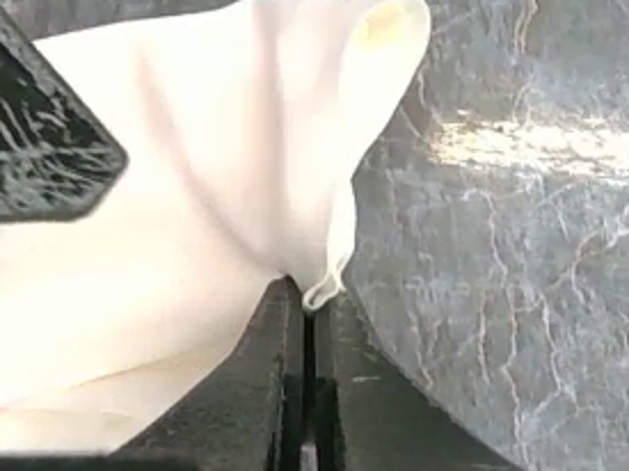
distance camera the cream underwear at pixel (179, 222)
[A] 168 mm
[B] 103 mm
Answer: [A] 168 mm
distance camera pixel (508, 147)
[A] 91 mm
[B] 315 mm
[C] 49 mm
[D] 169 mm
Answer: [D] 169 mm
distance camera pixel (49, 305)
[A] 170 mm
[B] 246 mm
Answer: [A] 170 mm
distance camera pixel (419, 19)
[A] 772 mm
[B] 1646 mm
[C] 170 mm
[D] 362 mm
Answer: [C] 170 mm
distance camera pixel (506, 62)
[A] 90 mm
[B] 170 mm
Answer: [B] 170 mm
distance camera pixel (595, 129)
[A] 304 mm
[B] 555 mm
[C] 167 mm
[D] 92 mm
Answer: [C] 167 mm
